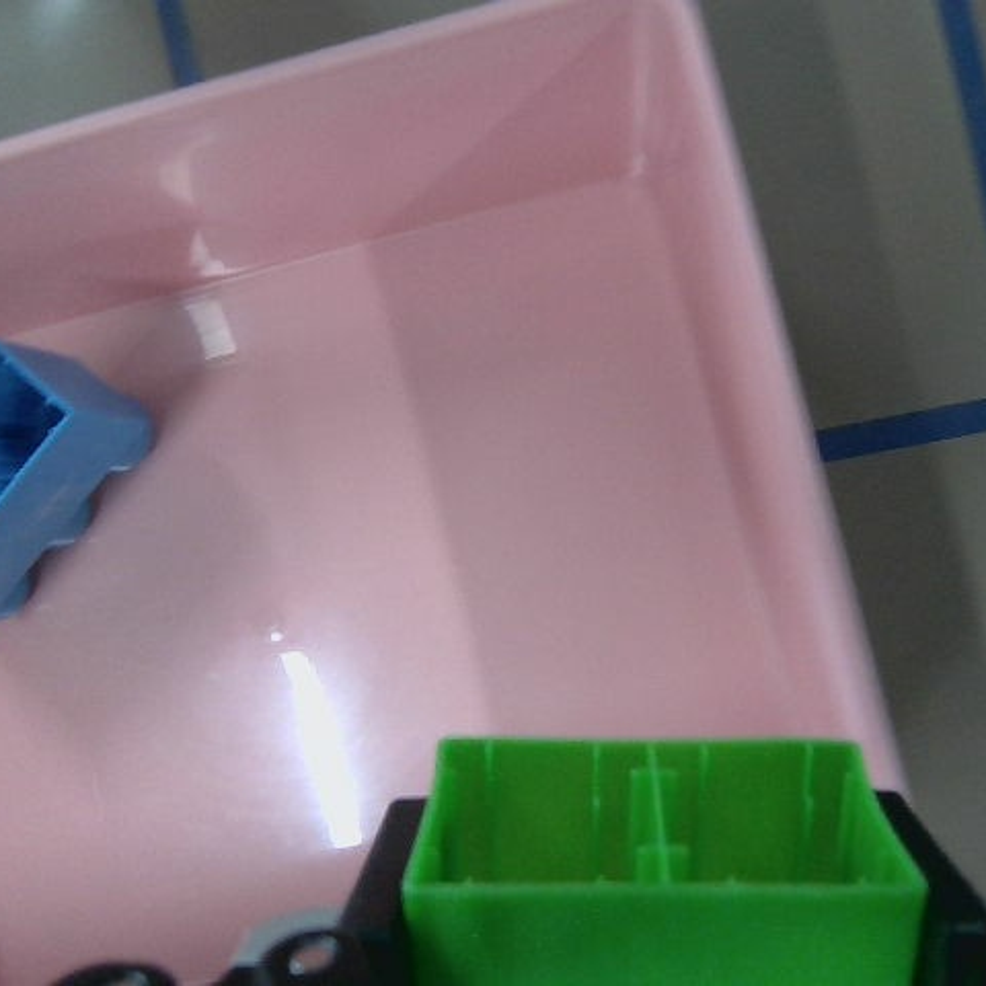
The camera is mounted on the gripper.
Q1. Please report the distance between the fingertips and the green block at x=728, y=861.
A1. approx 18 millimeters

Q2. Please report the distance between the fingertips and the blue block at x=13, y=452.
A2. approx 211 millimeters

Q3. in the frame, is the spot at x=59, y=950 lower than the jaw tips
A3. yes

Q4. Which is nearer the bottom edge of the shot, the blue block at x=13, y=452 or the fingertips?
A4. the fingertips

